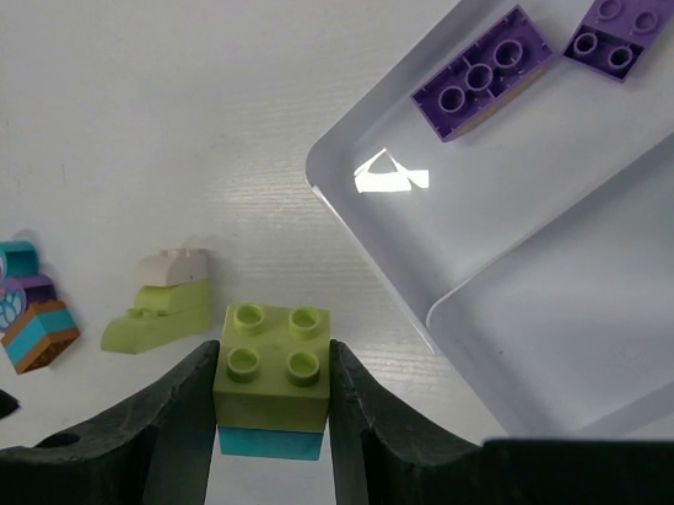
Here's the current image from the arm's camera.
Query: Edge to edge, how wide is the purple studded plastic brick at (508,58)?
Result: Approx. 3.4 cm
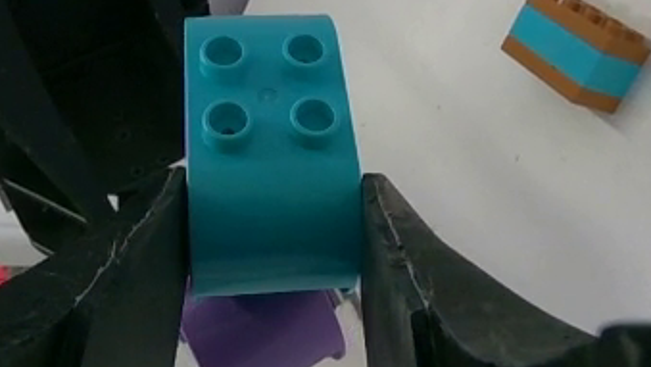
Query: Edge to edge, how wide is the teal lego at (273,168)?
Result: Approx. 3.1 cm
